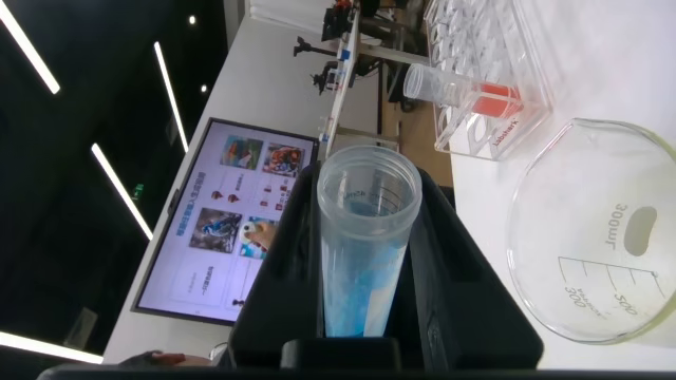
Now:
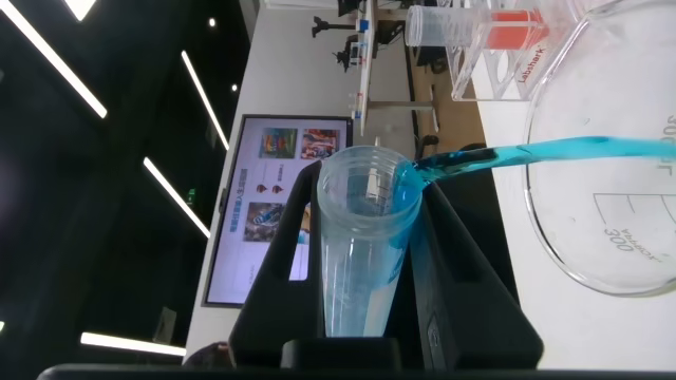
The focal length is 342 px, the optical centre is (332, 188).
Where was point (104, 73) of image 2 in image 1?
[64, 48]
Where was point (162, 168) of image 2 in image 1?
[111, 157]
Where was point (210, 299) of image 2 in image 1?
[142, 304]
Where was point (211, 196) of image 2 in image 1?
[161, 197]
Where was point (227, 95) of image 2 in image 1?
[196, 95]
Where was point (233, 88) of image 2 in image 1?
[203, 89]
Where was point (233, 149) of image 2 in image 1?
[194, 150]
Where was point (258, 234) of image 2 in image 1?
[204, 243]
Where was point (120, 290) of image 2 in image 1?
[37, 284]
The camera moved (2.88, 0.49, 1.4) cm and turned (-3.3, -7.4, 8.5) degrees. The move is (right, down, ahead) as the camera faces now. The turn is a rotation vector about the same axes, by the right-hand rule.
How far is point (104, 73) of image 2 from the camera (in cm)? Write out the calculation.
Match in image 1: (64, 48)
Lens distortion: small
With the camera's turn undone = (64, 48) rotated by (3.3, 7.4, -8.5) degrees = (107, 74)
Shift in x = 107 - 104 = 3 px, too small to triangulate
Depth ≈ 379.2 cm
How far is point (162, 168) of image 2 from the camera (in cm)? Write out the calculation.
Match in image 1: (111, 157)
Lens distortion: small
With the camera's turn undone = (111, 157) rotated by (3.3, 7.4, -8.5) degrees = (165, 168)
Shift in x = 165 - 162 = 3 px, too small to triangulate
Depth ≈ 471.7 cm
